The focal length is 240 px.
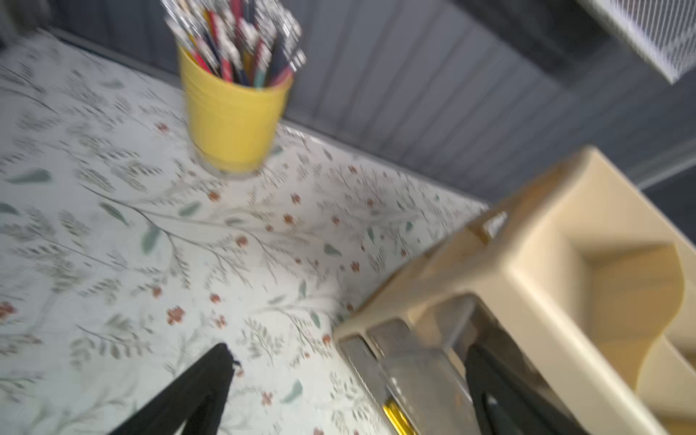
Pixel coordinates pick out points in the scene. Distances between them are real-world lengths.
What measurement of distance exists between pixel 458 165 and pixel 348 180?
28.6cm

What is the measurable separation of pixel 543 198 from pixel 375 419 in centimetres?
29.2

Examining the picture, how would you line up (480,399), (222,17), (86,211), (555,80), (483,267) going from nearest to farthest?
(480,399) → (483,267) → (222,17) → (86,211) → (555,80)

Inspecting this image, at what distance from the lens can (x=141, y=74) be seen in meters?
0.382

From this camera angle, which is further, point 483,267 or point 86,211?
point 86,211

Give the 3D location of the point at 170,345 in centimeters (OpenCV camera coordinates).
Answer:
(-18.1, 12.3, 24.8)

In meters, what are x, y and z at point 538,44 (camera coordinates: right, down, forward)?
(0.296, -0.251, 0.378)

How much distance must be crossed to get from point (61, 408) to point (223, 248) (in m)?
0.175

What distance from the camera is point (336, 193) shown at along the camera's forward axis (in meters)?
0.442

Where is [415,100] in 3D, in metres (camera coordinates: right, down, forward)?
(0.125, -0.202, 0.452)

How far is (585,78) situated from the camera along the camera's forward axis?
0.417 m

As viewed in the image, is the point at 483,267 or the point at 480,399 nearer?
the point at 480,399

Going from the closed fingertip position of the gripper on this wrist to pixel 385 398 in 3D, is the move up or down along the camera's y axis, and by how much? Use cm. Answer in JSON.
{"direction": "down", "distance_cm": 14.3}

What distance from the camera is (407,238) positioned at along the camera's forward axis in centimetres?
46.6

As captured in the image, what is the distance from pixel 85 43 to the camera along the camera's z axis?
36.5cm

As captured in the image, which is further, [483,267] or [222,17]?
[222,17]

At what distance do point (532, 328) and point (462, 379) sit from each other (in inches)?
2.35

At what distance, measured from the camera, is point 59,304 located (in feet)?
0.750

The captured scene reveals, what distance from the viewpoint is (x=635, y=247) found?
0.228 meters

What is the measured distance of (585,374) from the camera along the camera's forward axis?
126 millimetres

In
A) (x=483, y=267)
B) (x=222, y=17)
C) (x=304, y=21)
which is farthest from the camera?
(x=304, y=21)

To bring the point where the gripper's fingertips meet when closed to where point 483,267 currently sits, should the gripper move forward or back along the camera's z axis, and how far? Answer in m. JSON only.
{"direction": "forward", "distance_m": 0.053}

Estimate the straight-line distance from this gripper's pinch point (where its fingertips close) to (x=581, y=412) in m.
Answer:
0.145

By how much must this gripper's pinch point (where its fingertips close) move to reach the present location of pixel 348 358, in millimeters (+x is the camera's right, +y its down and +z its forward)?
(1, 115, 211)

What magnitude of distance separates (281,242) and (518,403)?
319 millimetres

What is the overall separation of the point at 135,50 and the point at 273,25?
294mm

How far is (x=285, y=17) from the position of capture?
10.33 inches
